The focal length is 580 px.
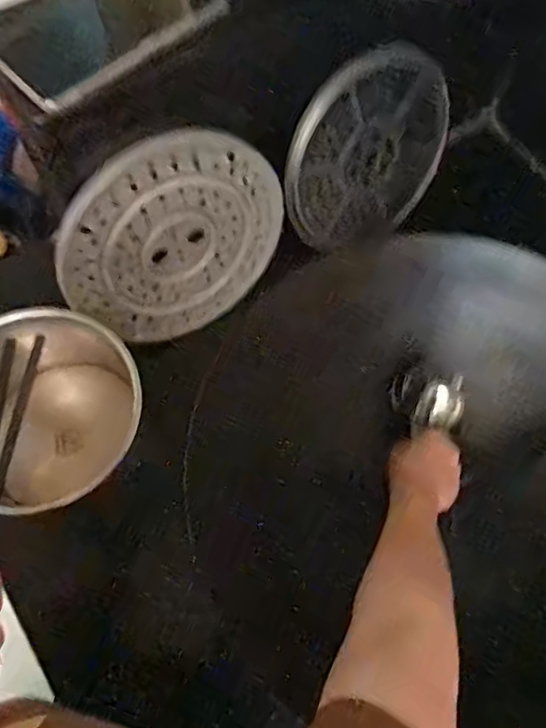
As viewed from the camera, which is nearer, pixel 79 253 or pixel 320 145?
pixel 79 253

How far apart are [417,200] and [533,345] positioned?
215mm

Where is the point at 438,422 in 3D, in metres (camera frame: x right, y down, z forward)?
(0.198, 0.070, 0.696)

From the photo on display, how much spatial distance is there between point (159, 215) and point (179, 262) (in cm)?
6.5

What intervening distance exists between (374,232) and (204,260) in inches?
8.50

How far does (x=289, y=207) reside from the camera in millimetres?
589

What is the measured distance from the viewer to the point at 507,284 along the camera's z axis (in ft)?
2.218

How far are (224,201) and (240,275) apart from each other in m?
0.098

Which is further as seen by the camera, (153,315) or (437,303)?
(437,303)

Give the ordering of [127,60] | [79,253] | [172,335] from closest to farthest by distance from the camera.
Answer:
[127,60], [79,253], [172,335]

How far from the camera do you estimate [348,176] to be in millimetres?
610

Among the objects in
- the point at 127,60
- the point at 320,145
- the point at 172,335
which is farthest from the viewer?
the point at 172,335

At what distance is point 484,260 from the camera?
688mm

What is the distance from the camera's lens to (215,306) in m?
0.639

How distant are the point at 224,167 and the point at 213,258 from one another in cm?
10.3

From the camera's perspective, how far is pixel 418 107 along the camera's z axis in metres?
0.599

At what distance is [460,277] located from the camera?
2.302 ft

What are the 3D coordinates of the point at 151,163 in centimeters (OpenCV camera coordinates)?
(-9.9, -16.3, 47.2)

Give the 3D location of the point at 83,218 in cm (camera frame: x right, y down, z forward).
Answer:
(-15.2, -11.7, 46.7)

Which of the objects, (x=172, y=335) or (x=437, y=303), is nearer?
(x=172, y=335)

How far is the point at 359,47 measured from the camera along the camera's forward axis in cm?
51.2

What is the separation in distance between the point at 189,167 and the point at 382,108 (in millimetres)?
215

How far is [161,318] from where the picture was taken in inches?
23.96
